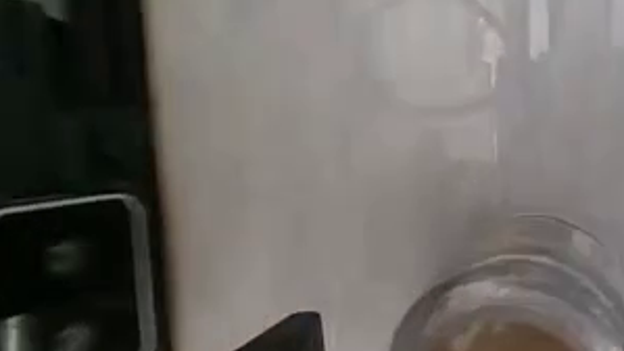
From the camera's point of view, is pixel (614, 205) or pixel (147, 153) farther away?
pixel (147, 153)
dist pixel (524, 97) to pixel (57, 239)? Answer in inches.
4.1
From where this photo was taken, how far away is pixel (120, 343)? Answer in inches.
6.4
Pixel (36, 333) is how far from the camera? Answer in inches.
5.7
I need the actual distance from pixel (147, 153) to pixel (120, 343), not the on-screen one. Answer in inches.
1.8
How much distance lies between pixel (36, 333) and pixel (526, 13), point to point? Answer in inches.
4.8
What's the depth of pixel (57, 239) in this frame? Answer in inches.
5.9
